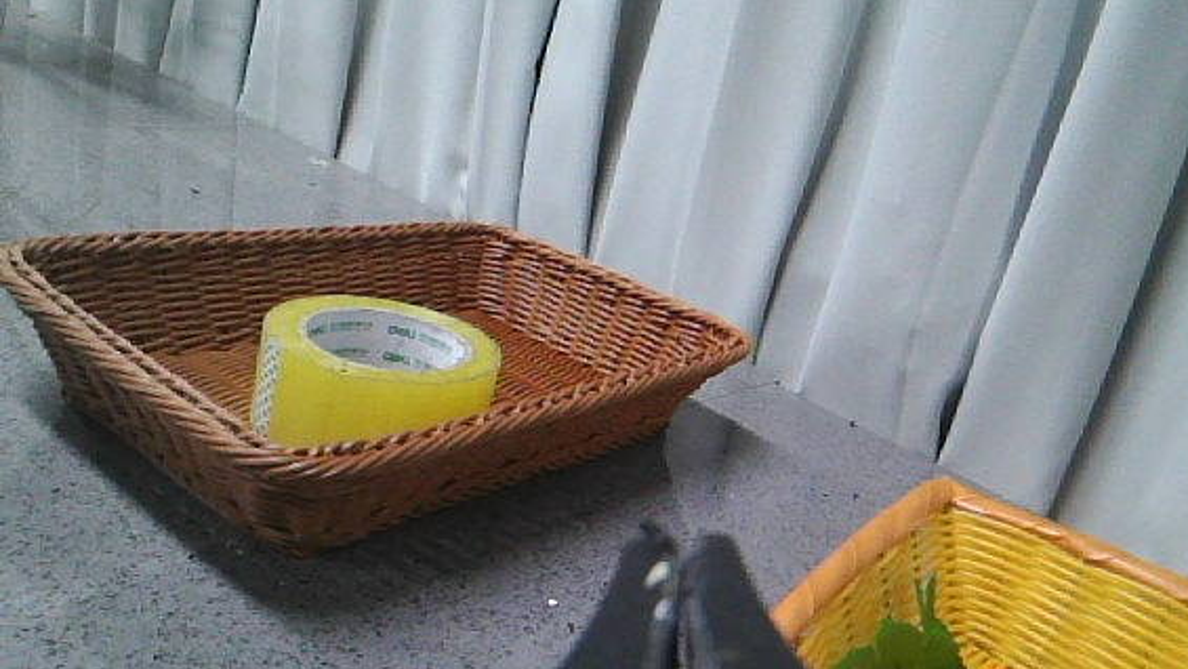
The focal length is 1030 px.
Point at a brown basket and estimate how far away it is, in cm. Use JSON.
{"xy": [148, 318], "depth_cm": 52.9}
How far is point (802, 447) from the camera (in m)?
0.66
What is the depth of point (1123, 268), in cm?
62.4
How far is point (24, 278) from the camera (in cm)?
44.3
